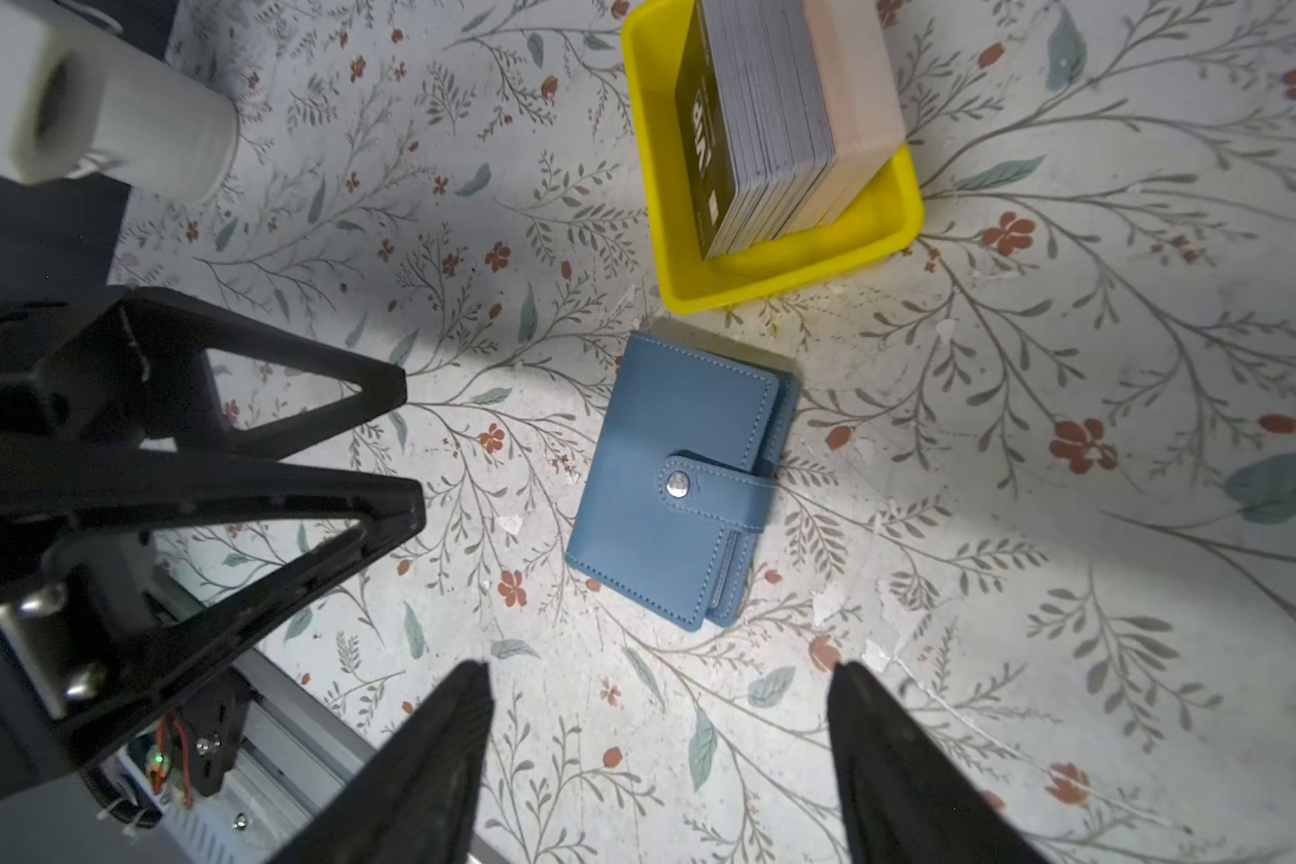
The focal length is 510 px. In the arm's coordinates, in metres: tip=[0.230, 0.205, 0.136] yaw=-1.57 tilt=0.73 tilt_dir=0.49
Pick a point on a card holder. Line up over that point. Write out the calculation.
Card holder: at (699, 414)
Spot straight below the gripper: (787, 584)
Error right in the picture ≈ -0.032 m
Error up in the picture ≈ 0.065 m
Picture right, in the arm's axes = (cos(yaw), sin(yaw)) = (cos(-1.57), sin(-1.57)) = (0.001, -1.000)
Picture up, in the arm's axes = (-sin(yaw), cos(yaw)) = (1.000, 0.001)
Move = error right × picture right + error up × picture up = -0.032 × (0.001, -1.000) + 0.065 × (1.000, 0.001) = (0.065, 0.032) m
New position = tip + move = (0.230, 0.205) + (0.065, 0.032) = (0.295, 0.237) m
Length of the move = √(0.065² + 0.032²) = 0.072 m
Lined up already (within 0.02 m)? 0.072 ≥ 0.02, so no
